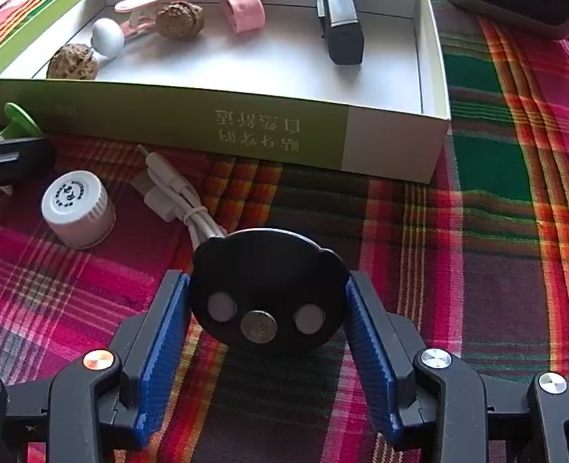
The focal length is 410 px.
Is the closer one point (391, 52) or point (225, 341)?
point (225, 341)

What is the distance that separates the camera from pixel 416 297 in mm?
137

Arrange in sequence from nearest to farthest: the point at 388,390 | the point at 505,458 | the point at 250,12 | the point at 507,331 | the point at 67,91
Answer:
the point at 388,390 → the point at 505,458 → the point at 507,331 → the point at 67,91 → the point at 250,12

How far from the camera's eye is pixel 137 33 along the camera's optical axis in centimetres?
22.7

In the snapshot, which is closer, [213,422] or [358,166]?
[213,422]

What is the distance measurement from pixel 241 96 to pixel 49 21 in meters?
0.18

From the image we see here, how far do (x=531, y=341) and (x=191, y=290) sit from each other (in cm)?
11.8

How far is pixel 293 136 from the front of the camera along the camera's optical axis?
0.510ft

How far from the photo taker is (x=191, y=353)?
12.8cm

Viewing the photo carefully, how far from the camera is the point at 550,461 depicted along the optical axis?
50 millimetres

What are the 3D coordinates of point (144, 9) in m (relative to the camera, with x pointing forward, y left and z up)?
(0.220, 0.089, 0.139)

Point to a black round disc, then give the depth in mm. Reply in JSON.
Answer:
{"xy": [269, 294], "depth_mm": 115}

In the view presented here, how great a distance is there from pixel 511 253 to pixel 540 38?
0.647 feet

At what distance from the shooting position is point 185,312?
0.371 feet

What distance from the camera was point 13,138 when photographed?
156 millimetres

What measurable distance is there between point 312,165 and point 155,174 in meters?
0.06

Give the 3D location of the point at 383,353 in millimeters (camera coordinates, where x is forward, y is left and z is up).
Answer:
(85, -22, -27)

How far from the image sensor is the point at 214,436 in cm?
11.3
